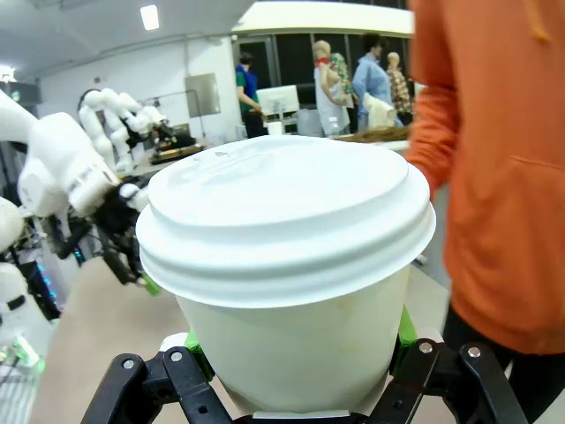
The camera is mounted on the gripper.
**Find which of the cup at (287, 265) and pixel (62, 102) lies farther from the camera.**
pixel (62, 102)

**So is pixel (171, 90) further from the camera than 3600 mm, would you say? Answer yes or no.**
Yes

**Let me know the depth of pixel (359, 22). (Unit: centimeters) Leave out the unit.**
541.9

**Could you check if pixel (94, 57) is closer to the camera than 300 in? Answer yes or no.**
Yes

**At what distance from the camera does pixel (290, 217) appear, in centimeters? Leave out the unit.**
6.1

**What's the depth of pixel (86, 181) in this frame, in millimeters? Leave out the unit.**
405

